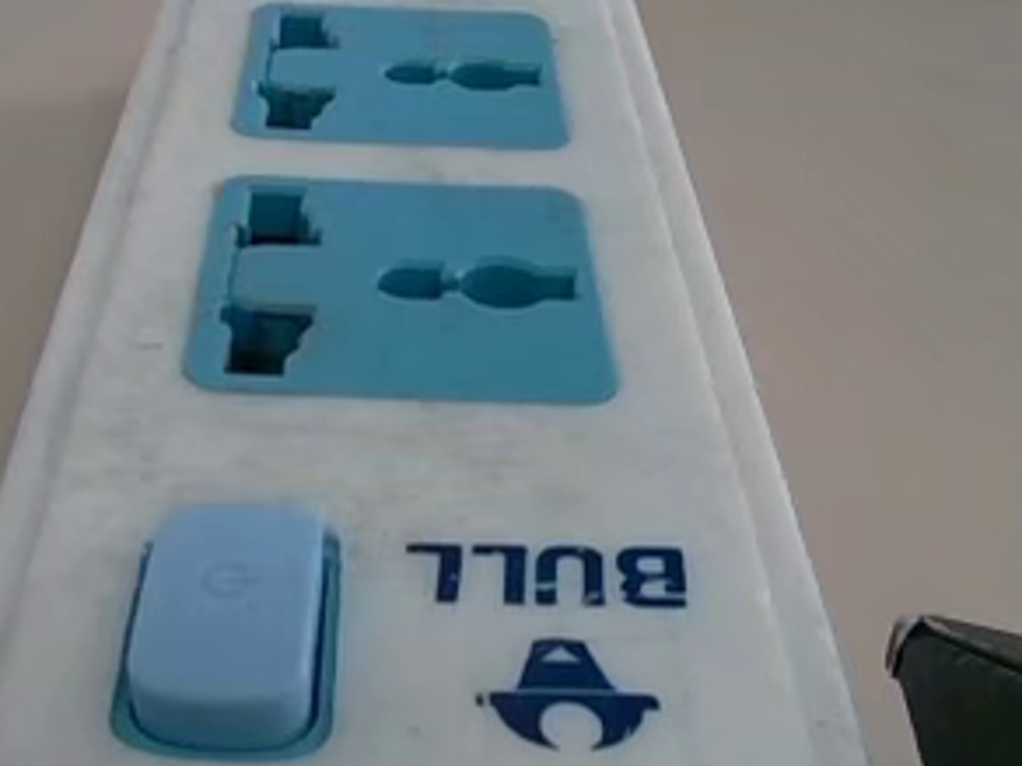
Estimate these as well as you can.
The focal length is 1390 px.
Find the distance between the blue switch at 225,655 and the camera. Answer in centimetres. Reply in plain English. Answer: The blue switch at 225,655 sits 7.6 cm from the camera.
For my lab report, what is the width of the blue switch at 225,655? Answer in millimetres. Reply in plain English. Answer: For the blue switch at 225,655, the width is 11 mm.
